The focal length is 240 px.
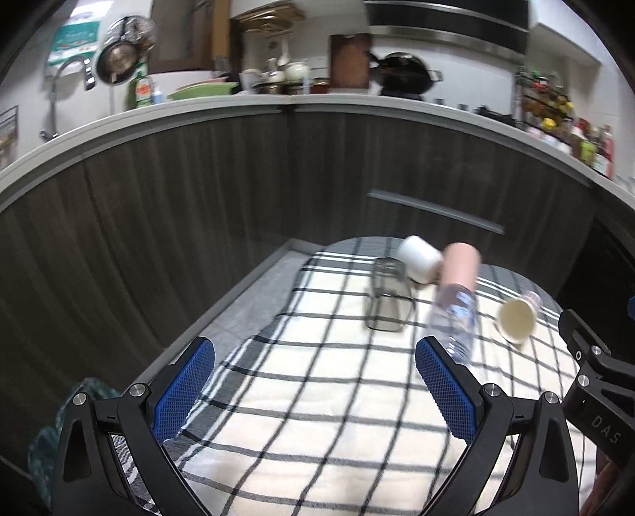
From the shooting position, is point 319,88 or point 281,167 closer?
point 281,167

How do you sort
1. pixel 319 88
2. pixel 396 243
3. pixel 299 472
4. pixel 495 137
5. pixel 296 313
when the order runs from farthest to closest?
pixel 319 88
pixel 495 137
pixel 396 243
pixel 296 313
pixel 299 472

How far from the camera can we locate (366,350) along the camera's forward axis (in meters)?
0.289

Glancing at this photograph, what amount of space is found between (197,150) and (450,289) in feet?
2.331

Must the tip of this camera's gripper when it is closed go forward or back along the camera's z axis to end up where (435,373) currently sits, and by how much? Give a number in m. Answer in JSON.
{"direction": "back", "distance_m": 0.046}

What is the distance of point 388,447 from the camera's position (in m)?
0.187

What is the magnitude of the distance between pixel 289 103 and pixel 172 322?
0.954 m

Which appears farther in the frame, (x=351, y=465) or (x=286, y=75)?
(x=286, y=75)

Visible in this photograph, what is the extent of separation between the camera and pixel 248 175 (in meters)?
0.833

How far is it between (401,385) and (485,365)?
0.133 meters

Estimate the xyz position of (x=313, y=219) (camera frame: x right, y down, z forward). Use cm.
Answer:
(-0.8, -23.8, 115.1)

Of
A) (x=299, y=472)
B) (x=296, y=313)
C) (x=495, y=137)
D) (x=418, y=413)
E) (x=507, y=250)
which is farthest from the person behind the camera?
(x=507, y=250)

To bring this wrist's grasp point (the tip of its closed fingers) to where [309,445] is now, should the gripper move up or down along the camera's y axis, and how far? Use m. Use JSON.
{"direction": "down", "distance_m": 0.137}

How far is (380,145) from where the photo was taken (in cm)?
81.5

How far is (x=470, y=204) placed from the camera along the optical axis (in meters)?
0.760

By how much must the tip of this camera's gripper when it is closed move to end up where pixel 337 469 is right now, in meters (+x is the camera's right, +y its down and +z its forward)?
(0.022, 0.153, 0.040)

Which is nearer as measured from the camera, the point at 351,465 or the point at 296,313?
the point at 351,465

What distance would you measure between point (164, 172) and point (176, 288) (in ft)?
1.183

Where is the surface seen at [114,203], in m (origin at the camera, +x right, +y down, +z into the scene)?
(-0.476, -0.156, 0.418)

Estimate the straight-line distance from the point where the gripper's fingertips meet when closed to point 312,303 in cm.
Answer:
22.6

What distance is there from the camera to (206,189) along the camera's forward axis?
0.680 meters

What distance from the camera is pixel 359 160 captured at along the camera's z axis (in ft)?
2.902

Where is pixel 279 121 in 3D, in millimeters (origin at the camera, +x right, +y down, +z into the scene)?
(-145, -613, 869)

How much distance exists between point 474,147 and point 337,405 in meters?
0.885

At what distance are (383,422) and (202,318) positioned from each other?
800mm

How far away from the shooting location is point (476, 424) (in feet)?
0.174

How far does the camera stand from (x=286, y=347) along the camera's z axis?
292 mm
